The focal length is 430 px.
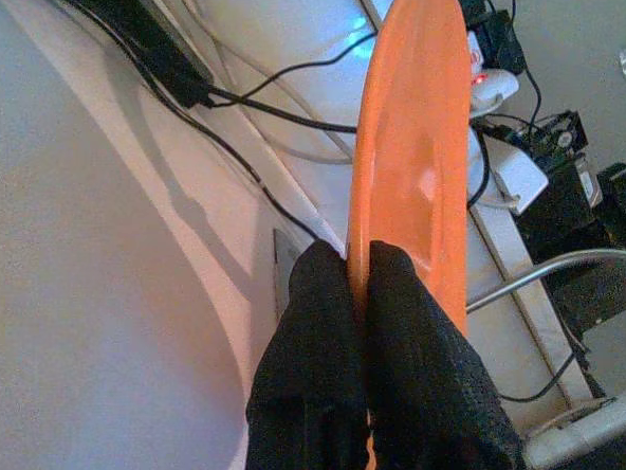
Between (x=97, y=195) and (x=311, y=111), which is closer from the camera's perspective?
(x=97, y=195)

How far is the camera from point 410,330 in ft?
0.223

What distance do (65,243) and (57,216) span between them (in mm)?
13

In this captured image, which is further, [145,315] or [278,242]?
[278,242]

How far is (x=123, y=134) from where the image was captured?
26.8 centimetres

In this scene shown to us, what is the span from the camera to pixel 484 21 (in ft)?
1.633

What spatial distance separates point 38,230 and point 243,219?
8.86 inches

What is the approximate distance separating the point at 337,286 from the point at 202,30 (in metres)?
0.406

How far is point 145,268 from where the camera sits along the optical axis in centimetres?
21.1

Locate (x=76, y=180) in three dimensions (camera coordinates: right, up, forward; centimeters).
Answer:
(-11.0, 2.5, 19.9)

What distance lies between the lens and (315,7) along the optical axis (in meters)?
0.418

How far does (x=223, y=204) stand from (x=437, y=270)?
7.98 inches

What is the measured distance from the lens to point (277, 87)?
1.466ft

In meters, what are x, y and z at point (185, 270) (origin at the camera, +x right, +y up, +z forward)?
(-0.073, -0.021, 0.247)

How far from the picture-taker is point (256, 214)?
16.72 inches

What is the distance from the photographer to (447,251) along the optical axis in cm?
22.4

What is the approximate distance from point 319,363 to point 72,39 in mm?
301

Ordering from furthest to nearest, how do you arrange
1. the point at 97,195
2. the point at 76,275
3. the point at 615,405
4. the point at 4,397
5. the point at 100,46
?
the point at 615,405 > the point at 100,46 > the point at 97,195 > the point at 76,275 > the point at 4,397

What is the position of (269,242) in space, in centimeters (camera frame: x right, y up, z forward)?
(-4.2, -0.8, 41.1)

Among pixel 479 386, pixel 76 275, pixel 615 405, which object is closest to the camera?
pixel 479 386

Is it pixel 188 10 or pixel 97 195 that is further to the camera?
pixel 188 10

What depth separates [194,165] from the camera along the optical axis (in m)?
0.345

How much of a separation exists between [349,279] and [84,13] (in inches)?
12.42
